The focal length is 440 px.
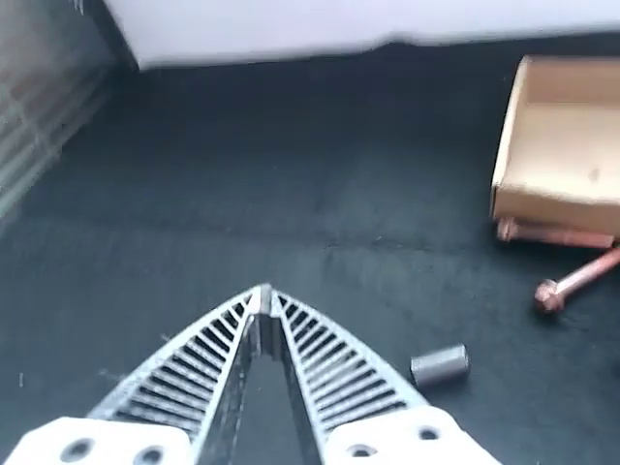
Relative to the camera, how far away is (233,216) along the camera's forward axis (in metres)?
0.42

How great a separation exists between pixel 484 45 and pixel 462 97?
0.338 feet

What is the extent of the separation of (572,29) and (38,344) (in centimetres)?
62.5

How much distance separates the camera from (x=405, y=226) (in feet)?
1.23

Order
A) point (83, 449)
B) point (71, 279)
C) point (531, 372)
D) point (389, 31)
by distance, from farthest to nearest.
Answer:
point (389, 31) → point (71, 279) → point (531, 372) → point (83, 449)

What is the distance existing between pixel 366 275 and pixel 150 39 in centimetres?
53.3

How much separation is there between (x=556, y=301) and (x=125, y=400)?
30.2 cm

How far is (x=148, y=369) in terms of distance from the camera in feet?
0.30

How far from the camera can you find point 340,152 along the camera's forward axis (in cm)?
44.9

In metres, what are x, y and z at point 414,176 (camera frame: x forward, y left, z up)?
(0.410, -0.105, 0.046)

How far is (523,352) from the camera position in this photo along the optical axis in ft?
0.95

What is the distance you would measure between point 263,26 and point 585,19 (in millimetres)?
385

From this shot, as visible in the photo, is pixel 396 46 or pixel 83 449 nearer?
pixel 83 449

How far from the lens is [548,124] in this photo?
16.33 inches

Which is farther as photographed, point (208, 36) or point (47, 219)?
point (208, 36)

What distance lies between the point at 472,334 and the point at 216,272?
20.6cm

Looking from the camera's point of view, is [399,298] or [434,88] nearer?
[399,298]

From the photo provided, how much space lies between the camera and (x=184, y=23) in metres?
0.64

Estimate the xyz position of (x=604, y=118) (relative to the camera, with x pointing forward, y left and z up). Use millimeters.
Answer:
(407, -280, 99)

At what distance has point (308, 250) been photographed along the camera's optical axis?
37.4 centimetres

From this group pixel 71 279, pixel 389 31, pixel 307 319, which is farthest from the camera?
pixel 389 31

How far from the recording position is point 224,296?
0.36 metres

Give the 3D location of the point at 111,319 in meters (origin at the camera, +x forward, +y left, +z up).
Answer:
(0.364, 0.156, -0.077)
